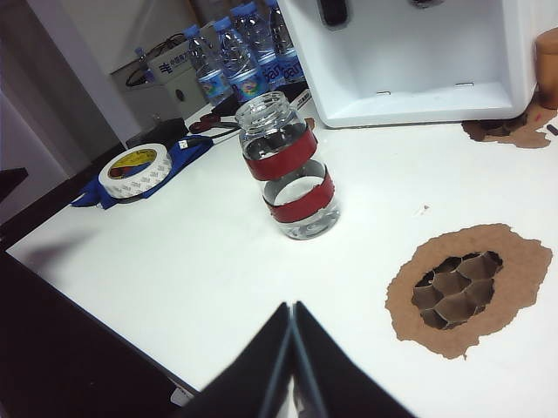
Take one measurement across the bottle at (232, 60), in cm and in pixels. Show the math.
True size: about 5.6 cm
Opposite edges: (223, 65), (250, 52)
Size in the image = sqrt((250 - 223)^2 + (65 - 52)^2) = 30 px
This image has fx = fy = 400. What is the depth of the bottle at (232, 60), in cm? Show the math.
Distance from the camera = focal length * true size / size in the image = 400 * 5.6 / 30 = 74.7 cm
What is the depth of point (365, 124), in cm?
50.5
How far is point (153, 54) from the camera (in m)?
2.103
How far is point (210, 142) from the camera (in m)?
0.689
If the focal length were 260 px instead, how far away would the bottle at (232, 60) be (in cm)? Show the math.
Distance from the camera = focal length * true size / size in the image = 260 * 5.6 / 30 = 48.5 cm
